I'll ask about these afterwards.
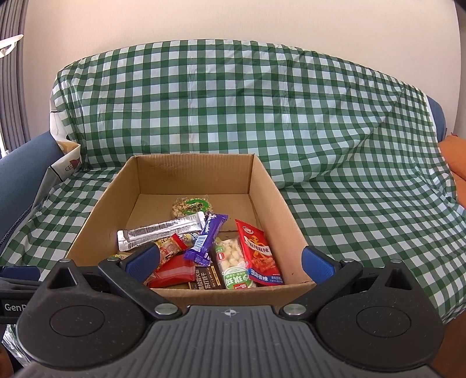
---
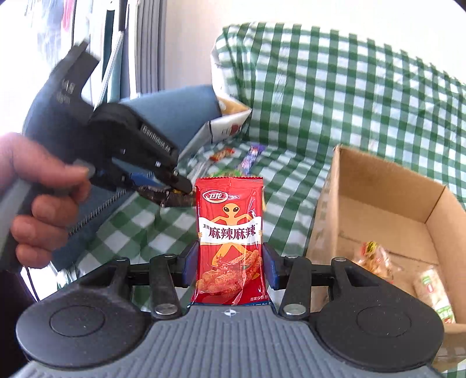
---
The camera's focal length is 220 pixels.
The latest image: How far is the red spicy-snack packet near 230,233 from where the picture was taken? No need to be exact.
Close to 5 inches.
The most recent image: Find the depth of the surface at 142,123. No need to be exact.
Its depth is about 6 inches.
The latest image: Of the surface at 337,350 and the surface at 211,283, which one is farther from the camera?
I think the surface at 211,283.
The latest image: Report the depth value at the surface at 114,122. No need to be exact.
The surface at 114,122 sits about 5 inches away.
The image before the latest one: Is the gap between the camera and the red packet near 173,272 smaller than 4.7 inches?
No
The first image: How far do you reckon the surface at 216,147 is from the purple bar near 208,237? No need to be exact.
My estimate is 16 inches.
